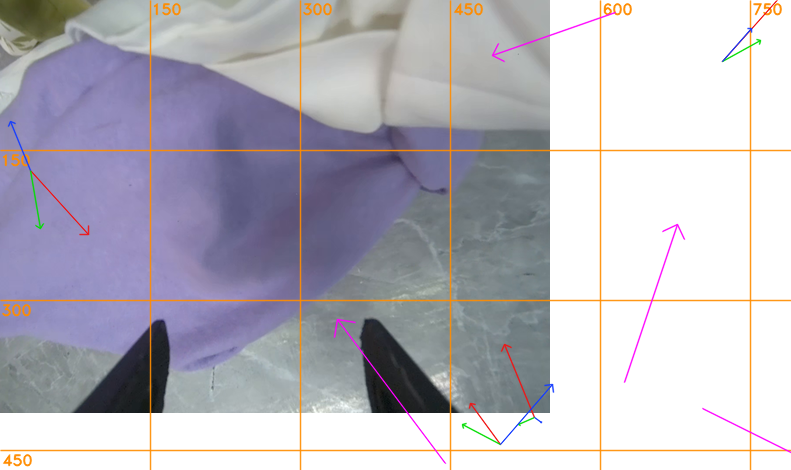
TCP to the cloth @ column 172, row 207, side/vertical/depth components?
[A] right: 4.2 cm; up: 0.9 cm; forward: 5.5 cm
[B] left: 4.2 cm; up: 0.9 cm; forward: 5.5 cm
B
